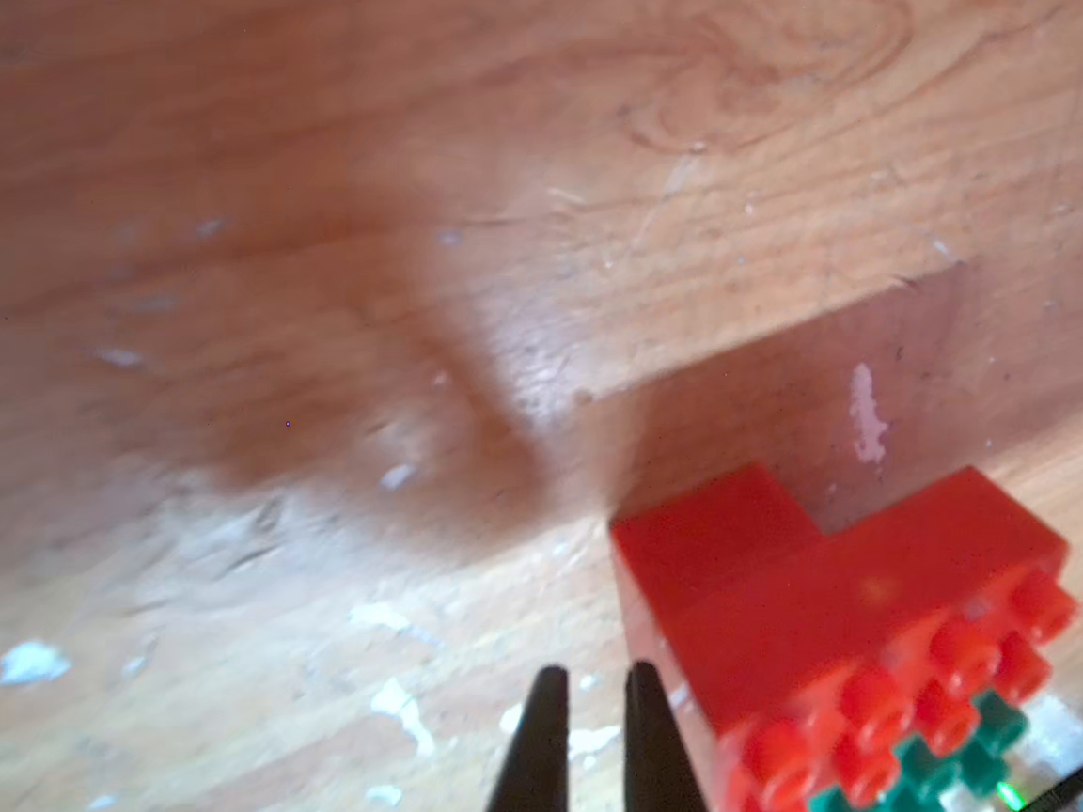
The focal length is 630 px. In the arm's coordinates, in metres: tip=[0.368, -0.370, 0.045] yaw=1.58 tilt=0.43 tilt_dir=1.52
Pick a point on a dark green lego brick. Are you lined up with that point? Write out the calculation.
Dark green lego brick: at (1003, 724)
Where the gripper would land: (545, 588)
Gap right in the picture ≈ 0.071 m
Gap up in the picture ≈ -0.022 m
Picture right, in the arm's axes = (cos(yaw), sin(yaw)) = (cos(1.58), sin(1.58)) = (-0.009, 1.000)
Picture up, in the arm's axes = (-sin(yaw), cos(yaw)) = (-1.000, -0.009)
Move = gap right × picture right + gap up × picture up = 0.071 × (-0.009, 1.000) + (-0.022) × (-1.000, -0.009) = (0.021, 0.071) m
Target = tip + move = (0.368, -0.370) + (0.021, 0.071) = (0.389, -0.299) m
Distance to move = √(0.021² + 0.071²) = 0.074 m
Lined up (within 0.02 m)? 0.074 ≥ 0.02, so no
